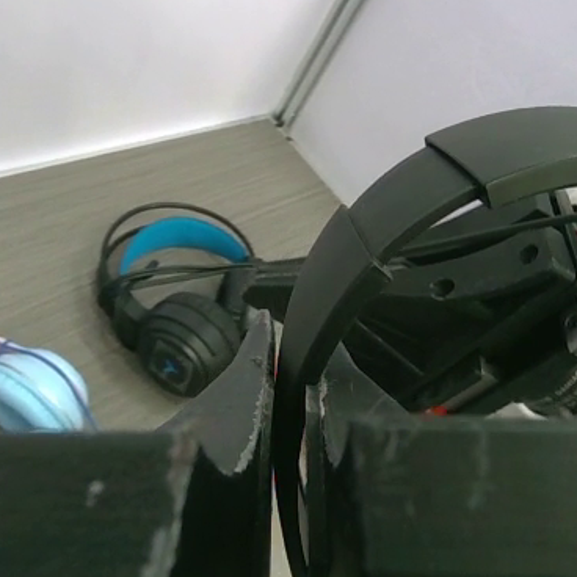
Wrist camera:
Okay, the black headset at <502, 159> versus the headphones at <185, 339>: which one's closer to the camera?
Options: the headphones | the black headset
the black headset
Could a parallel gripper set to 2 inches close around the headphones at <185, 339>?
Options: Yes | No
No
